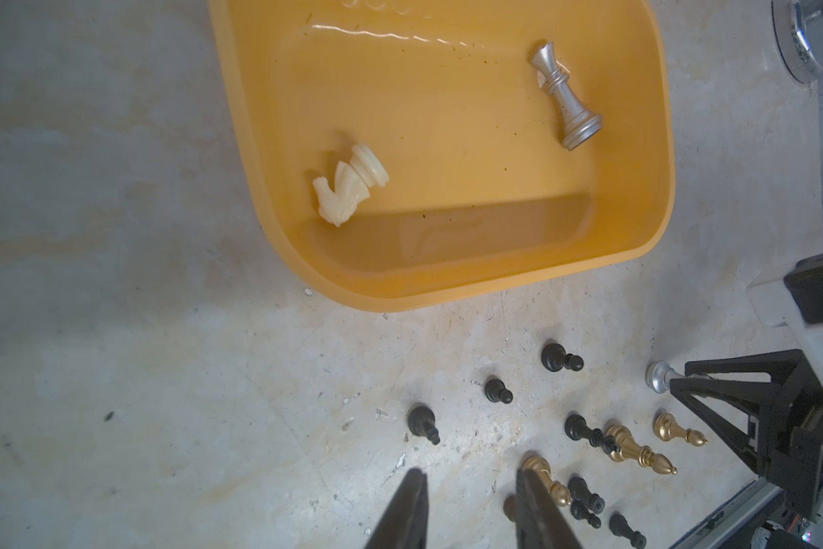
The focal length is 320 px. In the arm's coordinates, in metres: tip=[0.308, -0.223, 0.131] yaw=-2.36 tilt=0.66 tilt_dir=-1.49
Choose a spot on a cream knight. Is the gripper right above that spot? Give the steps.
Cream knight: at (348, 185)
Where the gripper would land: (376, 383)
Offset right in the picture ≈ -0.020 m
Offset up in the picture ≈ 0.106 m
Picture right, in the arm's axes = (cos(yaw), sin(yaw)) = (cos(-2.36), sin(-2.36)) = (-0.710, -0.704)
Picture up, in the arm's axes = (-sin(yaw), cos(yaw)) = (0.704, -0.710)
Move = offset right · picture right + offset up · picture up = -0.020 · (-0.710, -0.704) + 0.106 · (0.704, -0.710) = (0.089, -0.061) m
Target = tip + move = (0.308, -0.223) + (0.089, -0.061) = (0.397, -0.284) m
Length of the move = √(0.089² + (-0.061)²) = 0.108 m
Lined up (within 0.02 m)? 0.108 ≥ 0.02, so no
